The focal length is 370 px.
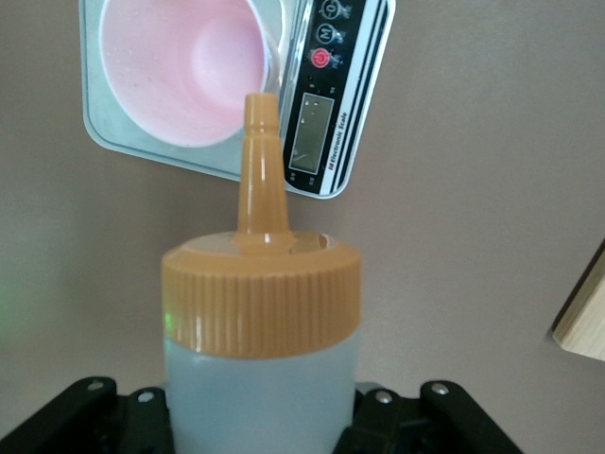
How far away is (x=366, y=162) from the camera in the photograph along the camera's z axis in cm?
28.1

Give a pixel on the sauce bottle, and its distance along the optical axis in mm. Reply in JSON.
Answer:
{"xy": [260, 377], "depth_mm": 91}

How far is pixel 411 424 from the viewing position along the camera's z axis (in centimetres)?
9.9

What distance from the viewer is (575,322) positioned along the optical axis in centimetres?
28.7

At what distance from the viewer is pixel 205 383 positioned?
0.289 ft

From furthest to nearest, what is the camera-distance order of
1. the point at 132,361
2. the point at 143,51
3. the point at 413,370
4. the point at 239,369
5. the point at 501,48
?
the point at 132,361 → the point at 413,370 → the point at 501,48 → the point at 143,51 → the point at 239,369

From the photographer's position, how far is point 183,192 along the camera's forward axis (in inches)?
12.50

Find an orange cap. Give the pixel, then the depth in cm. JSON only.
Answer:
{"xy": [260, 293], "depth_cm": 9.5}

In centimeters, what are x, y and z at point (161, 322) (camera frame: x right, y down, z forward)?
(-14.9, 9.7, 37.9)

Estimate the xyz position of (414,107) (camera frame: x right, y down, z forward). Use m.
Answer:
(0.079, -0.087, 0.261)

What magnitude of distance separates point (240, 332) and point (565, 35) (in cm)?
27.3

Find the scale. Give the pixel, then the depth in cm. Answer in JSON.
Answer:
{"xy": [327, 124], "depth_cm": 25.5}

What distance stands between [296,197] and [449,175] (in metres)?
0.120

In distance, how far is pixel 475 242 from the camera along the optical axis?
29.2 centimetres

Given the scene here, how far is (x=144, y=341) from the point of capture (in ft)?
1.291

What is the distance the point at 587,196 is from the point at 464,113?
0.362ft

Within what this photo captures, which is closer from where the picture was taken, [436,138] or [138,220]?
[436,138]

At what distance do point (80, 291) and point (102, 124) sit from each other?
203mm

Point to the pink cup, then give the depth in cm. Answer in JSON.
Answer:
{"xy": [179, 66], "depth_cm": 21.2}

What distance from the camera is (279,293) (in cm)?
10.5

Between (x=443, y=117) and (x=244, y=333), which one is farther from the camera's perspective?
(x=443, y=117)
